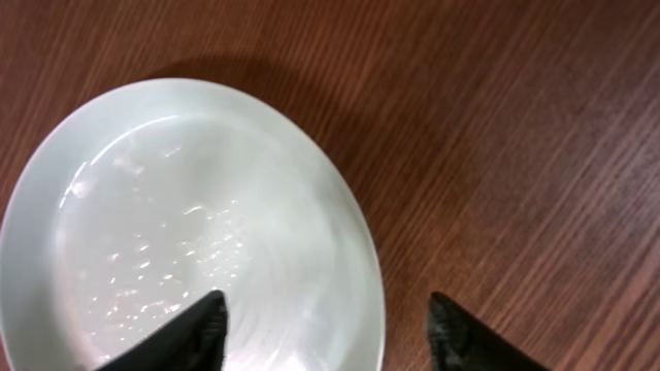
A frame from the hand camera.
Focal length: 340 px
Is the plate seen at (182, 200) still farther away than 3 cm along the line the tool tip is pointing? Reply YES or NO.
YES
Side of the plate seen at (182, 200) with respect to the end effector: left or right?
left
